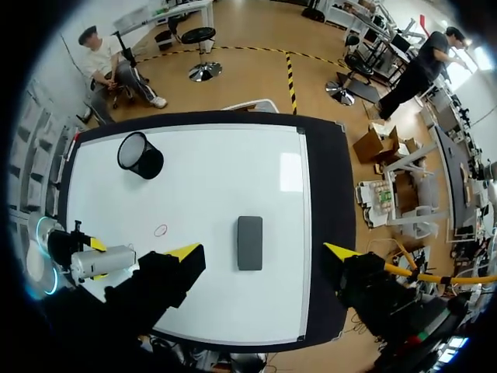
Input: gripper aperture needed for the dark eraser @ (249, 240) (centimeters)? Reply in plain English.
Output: The true width of the dark eraser @ (249, 240) is 4.8 cm.
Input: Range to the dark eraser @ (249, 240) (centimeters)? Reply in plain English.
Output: The dark eraser @ (249, 240) has a depth from the camera of 30.7 cm.
